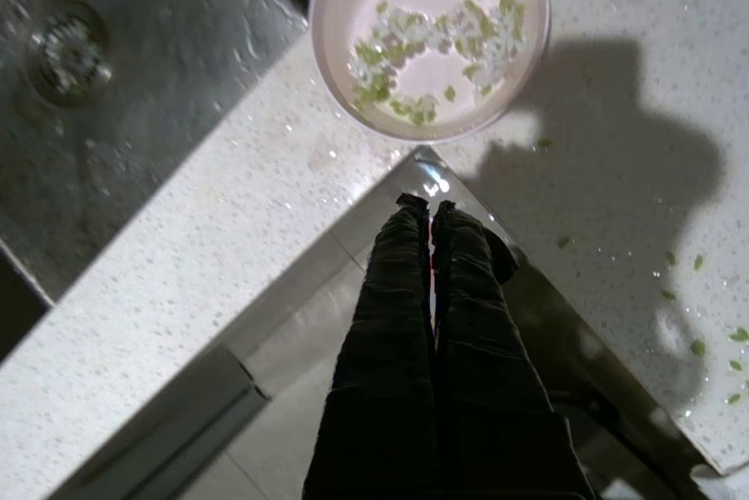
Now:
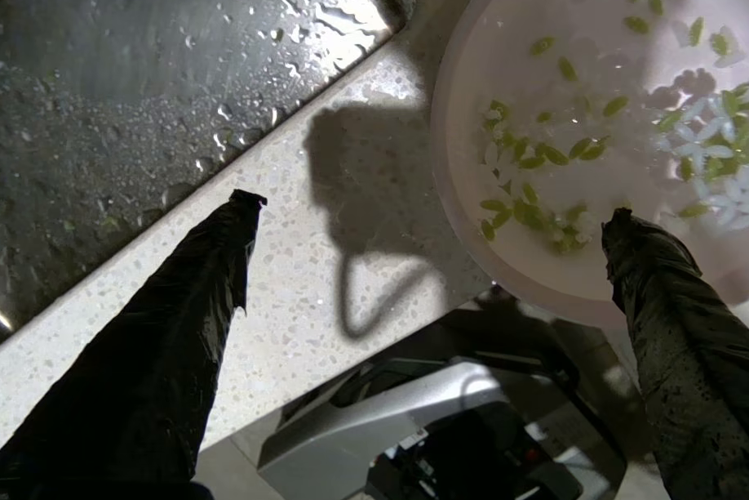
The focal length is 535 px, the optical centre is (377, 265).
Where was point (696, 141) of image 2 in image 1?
[470, 40]
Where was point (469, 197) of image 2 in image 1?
[346, 90]
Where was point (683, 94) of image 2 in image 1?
[457, 16]
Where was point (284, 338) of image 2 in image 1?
[265, 238]
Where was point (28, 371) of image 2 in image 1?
[101, 295]
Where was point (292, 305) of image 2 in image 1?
[269, 212]
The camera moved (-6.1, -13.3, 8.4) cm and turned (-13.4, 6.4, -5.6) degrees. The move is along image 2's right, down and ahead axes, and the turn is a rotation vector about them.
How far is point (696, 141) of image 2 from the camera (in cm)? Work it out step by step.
In image 1: (470, 40)
Lens distortion: small
Without the rotation = (470, 40) rotated by (13.4, -6.4, 5.6) degrees = (448, -112)
Shift in y = -112 - 141 = -253 px
Pixels from centre = -112 - 265 = -377 px
Depth = (focal length · move down - pixels from centre · move ahead) / shift = (535 · (-13.3) - (-377) · 8.4) / (-253) = (-7115.5 - (-3166.8)) / (-253) = -3948.7 / (-253) = 15.6 cm
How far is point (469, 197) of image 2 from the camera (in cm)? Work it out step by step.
In image 1: (346, 90)
Lens distortion: small
Without the rotation = (346, 90) rotated by (13.4, -6.4, 5.6) degrees = (304, -72)
Shift in y = -72 - 197 = -269 px
Pixels from centre = -72 - 265 = -337 px
Depth = (focal length · move down - pixels from centre · move ahead) / shift = (535 · (-13.3) - (-337) · 8.4) / (-269) = (-7115.5 - (-2830.8)) / (-269) = -4284.7 / (-269) = 15.9 cm
